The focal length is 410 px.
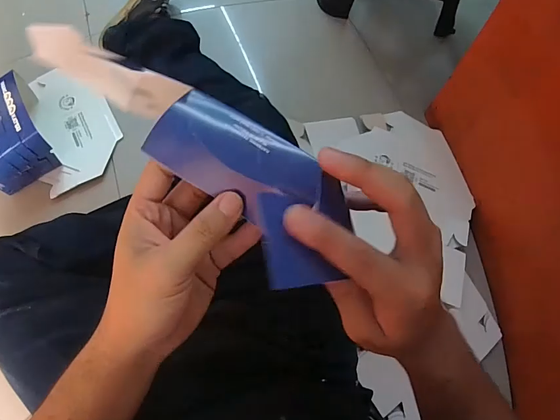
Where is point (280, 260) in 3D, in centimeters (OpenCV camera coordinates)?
(0.0, 2.4, 19.6)

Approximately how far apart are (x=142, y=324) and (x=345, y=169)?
0.467 ft

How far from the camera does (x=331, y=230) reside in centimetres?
20.2

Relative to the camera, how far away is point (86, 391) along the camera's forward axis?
21.8 centimetres

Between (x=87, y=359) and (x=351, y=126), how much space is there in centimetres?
66.5

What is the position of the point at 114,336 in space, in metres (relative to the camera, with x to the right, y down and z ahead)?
(-0.098, 0.076, 0.219)

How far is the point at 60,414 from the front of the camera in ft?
0.712

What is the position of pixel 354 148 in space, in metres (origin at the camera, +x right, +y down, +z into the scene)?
(0.146, -0.118, 0.760)

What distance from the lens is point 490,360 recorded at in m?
0.658

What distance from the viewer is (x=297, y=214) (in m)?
0.201

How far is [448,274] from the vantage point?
649 millimetres

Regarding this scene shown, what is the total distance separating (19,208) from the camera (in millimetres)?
612

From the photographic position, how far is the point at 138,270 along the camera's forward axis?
8.65 inches

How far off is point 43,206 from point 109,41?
1.107 feet

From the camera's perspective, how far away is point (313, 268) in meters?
0.203

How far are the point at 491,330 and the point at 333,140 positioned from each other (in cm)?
46.3
